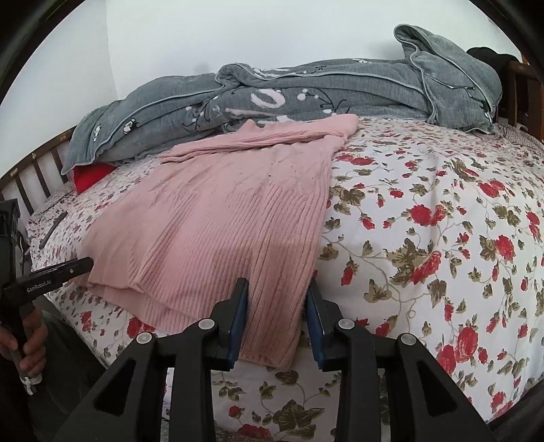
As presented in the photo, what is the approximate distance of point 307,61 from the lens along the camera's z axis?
64.8 centimetres

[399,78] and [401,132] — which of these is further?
[399,78]

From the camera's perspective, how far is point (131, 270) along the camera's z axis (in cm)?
14.3

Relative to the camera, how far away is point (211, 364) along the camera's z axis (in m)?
0.065

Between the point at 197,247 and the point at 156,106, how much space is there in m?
0.668

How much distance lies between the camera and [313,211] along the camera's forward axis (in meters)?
0.131

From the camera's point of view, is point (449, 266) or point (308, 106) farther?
point (308, 106)

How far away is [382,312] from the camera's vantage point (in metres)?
0.096

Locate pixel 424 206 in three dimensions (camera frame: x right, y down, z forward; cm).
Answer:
(10.5, -1.8, 12.1)

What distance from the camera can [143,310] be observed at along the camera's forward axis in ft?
0.446

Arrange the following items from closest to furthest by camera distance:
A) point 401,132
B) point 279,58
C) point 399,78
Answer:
point 401,132
point 399,78
point 279,58

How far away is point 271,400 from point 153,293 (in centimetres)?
10.6

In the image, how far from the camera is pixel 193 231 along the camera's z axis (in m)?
0.152

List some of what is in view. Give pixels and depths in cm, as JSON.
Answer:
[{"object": "bunched grey quilt", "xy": [306, 98], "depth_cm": 47.3}, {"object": "pink ribbed knit sweater", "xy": [221, 218], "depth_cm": 15.4}]

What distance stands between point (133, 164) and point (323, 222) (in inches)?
32.83

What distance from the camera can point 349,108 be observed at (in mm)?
459

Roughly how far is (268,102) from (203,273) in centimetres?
52.7

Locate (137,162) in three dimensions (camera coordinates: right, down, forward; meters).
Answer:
(-0.541, -0.273, 0.662)
